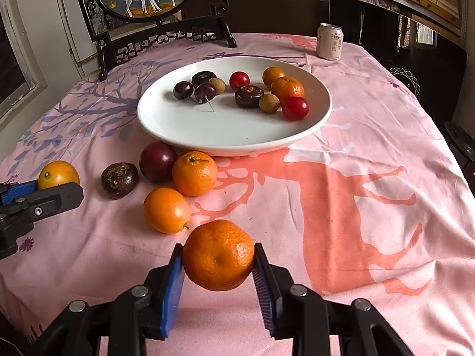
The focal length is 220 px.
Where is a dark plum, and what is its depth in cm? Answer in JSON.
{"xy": [158, 156], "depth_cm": 19.8}
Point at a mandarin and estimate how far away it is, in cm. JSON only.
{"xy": [218, 253], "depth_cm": 10.1}
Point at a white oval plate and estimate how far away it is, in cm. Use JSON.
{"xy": [233, 132], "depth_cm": 24.3}
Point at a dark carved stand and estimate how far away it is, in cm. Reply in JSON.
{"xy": [166, 33], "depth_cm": 48.7}
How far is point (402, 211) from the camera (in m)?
0.16
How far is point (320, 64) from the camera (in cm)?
37.1
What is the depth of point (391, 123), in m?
0.23
